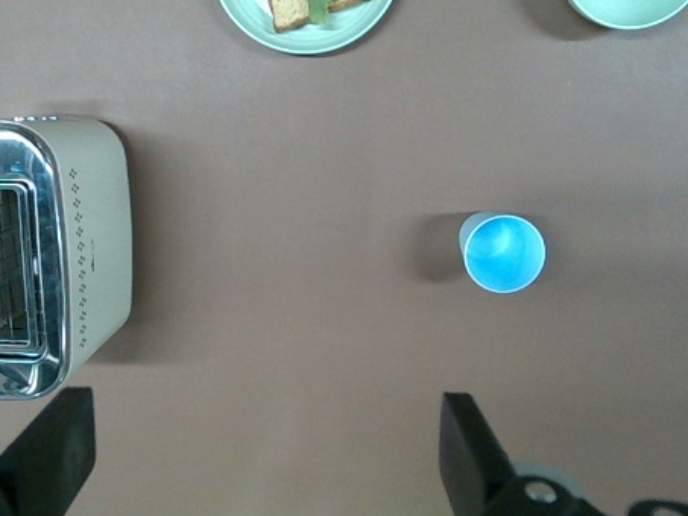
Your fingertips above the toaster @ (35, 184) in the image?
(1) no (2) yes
(1)
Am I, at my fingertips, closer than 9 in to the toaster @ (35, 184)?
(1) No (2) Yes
(1)
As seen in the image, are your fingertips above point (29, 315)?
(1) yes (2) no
(2)
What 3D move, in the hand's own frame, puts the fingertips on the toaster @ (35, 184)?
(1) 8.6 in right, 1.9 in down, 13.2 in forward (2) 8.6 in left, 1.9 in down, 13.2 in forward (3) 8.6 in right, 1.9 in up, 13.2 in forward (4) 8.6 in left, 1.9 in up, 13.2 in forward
(4)
